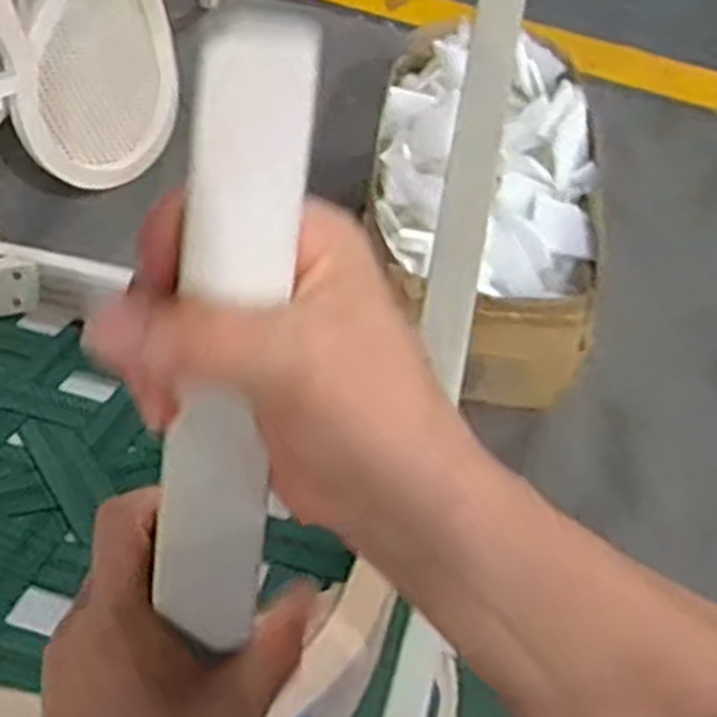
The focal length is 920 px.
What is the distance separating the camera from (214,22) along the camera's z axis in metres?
2.083

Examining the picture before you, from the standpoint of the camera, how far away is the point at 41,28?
141.6 centimetres

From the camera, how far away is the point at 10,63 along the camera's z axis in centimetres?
133.0

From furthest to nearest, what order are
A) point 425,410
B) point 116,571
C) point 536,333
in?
point 536,333 → point 116,571 → point 425,410

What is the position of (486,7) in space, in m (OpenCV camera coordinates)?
(0.098, -0.267, 0.680)

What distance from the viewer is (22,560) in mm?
634

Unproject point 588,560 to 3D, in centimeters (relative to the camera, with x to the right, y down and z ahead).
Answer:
(8.0, 6.8, 36.4)

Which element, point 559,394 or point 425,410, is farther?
point 559,394

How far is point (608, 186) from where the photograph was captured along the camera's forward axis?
1960 millimetres

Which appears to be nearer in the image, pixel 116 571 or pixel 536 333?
pixel 116 571

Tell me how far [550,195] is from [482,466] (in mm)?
1179

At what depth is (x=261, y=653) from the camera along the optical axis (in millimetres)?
399

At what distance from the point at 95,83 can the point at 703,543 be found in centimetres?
130.0

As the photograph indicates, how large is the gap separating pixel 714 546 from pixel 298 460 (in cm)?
144.7

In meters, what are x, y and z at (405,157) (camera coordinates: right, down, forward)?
(0.075, -0.331, 1.489)

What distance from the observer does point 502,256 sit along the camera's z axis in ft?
4.510

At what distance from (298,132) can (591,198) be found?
50.55 inches

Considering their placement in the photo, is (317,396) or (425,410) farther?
(425,410)

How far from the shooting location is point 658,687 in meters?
0.369

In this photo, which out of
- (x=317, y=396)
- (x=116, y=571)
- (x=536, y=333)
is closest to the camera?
(x=317, y=396)

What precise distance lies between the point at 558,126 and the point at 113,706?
4.192 ft

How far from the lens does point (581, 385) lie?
1533 mm

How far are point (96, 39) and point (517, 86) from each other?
777 millimetres
